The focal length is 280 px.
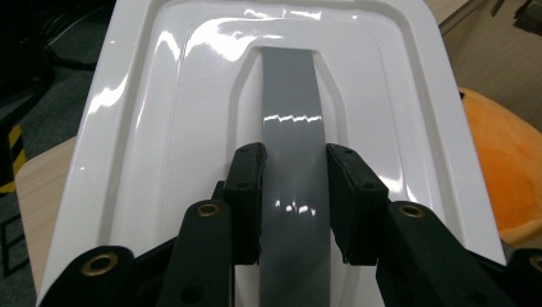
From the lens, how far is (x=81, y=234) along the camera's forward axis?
88 mm

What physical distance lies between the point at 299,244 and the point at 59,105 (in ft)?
5.110

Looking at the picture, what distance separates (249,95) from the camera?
0.125 meters

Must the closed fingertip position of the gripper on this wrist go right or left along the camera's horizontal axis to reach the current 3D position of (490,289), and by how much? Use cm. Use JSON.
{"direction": "right", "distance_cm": 2.7}

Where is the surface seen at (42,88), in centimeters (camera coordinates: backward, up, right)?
(-130.6, 30.8, -108.4)

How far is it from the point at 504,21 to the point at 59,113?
5.034 feet

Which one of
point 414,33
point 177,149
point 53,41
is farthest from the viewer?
point 53,41

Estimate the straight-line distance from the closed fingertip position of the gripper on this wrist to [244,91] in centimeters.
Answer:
4.3

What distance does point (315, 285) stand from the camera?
0.083 meters

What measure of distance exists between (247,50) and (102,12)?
1921mm

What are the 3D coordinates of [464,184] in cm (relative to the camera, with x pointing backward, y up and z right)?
(-10.2, -1.1, 7.1)

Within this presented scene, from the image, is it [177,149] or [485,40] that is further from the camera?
[485,40]

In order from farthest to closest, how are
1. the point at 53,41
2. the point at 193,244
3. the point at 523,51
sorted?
the point at 53,41
the point at 523,51
the point at 193,244

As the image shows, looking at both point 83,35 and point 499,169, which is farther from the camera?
point 83,35

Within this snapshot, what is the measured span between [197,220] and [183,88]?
0.256ft

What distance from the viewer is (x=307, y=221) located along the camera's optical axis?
8.9 cm

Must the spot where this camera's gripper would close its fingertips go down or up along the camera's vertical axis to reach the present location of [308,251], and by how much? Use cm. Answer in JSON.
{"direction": "down", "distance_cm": 2.3}

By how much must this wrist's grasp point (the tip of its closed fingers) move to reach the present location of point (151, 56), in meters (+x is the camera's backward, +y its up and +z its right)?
(-0.013, 0.052, -0.064)

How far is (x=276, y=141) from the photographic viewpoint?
0.317ft

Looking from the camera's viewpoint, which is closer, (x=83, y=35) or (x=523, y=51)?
(x=523, y=51)

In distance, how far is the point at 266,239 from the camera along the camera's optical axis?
86mm

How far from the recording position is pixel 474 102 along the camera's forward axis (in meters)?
0.212

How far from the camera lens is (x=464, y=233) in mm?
95

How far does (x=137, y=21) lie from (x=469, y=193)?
153 millimetres

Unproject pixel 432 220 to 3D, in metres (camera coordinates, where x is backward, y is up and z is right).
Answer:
(-0.063, -0.015, 0.037)

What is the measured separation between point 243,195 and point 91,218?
56 mm

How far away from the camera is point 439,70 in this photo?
0.428 ft
